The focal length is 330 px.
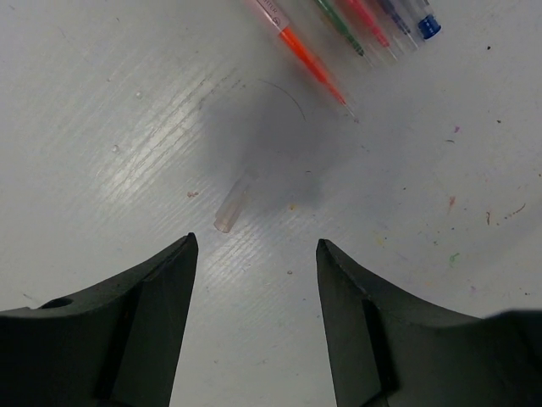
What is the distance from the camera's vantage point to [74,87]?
0.160m

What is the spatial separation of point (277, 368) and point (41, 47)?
0.777 ft

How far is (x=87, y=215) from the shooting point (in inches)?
7.34

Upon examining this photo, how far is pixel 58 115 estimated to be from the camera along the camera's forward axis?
16.5 cm

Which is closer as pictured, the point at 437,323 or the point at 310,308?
the point at 437,323

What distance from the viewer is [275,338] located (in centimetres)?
22.6

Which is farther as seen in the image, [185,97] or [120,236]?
[120,236]

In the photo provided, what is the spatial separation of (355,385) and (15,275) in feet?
0.694

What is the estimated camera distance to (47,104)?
0.535 feet

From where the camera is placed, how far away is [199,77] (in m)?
0.161

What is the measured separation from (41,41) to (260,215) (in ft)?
0.444

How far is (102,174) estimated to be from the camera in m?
0.178

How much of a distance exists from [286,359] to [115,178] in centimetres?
16.6

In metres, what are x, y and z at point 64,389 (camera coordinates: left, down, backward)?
(0.038, 0.034, -0.060)

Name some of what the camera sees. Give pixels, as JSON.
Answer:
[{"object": "small clear pen cap", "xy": [235, 203]}]

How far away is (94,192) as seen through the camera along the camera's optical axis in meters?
0.181

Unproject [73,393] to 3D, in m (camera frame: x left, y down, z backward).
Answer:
(0.038, 0.036, -0.063)

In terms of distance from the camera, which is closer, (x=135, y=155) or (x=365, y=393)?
(x=365, y=393)
